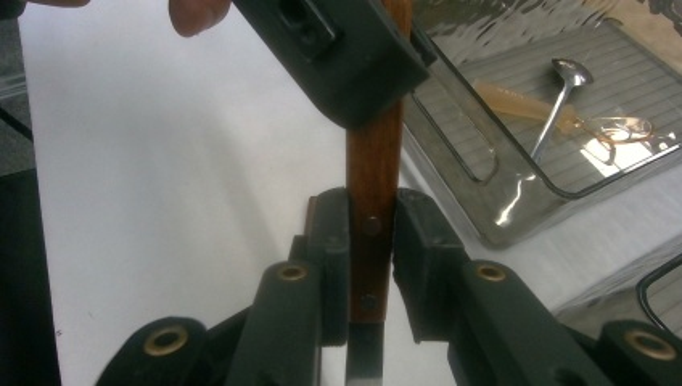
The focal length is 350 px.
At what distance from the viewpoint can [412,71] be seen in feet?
0.203

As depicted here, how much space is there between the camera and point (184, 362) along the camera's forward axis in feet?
0.170

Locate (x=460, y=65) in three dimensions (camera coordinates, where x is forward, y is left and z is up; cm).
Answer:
(29.6, -10.2, 10.9)

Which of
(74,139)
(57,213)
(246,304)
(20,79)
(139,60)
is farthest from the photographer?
(20,79)

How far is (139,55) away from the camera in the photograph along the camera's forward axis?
0.289 m

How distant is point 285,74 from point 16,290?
248 mm

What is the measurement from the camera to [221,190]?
233 mm

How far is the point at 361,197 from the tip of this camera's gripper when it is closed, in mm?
27

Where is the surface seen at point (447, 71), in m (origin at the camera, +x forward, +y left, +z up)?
(0.191, -0.059, 0.067)

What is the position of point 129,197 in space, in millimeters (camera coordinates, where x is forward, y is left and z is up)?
(228, 138, -3)

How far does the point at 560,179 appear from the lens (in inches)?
9.67

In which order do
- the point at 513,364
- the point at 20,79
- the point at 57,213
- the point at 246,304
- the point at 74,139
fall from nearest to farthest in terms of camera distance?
the point at 513,364, the point at 246,304, the point at 57,213, the point at 74,139, the point at 20,79

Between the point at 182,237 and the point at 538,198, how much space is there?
200 millimetres

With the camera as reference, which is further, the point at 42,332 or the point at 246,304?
the point at 42,332

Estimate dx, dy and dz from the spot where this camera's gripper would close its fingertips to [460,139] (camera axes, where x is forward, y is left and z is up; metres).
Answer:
(0.096, -0.063, 0.039)

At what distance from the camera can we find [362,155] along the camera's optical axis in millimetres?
83

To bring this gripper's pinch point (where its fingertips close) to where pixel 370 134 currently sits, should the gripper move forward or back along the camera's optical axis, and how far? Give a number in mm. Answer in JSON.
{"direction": "back", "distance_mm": 33}

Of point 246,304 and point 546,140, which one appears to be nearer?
point 246,304

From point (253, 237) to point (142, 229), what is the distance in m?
0.070

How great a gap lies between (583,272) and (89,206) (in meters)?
0.316

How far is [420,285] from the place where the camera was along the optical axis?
0.075 meters

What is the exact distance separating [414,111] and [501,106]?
2.86 inches

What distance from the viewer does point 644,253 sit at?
0.225 meters

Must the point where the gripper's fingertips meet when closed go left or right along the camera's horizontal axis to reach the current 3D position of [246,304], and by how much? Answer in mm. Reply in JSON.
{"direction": "left", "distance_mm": 62}

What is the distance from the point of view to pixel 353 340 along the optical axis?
0.101 m

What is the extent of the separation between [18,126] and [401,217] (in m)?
1.334

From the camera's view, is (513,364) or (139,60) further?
(139,60)
